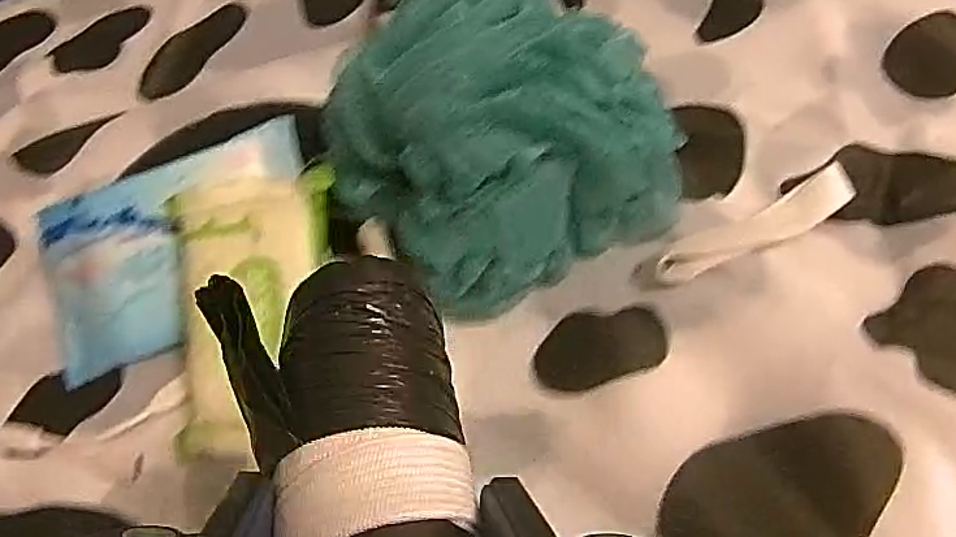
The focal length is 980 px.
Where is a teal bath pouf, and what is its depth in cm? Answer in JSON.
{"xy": [505, 155], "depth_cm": 31.7}
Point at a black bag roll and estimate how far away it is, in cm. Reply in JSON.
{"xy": [375, 402], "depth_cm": 13.6}
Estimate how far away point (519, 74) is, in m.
0.32
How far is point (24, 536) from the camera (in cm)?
34.8
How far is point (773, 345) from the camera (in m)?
0.30
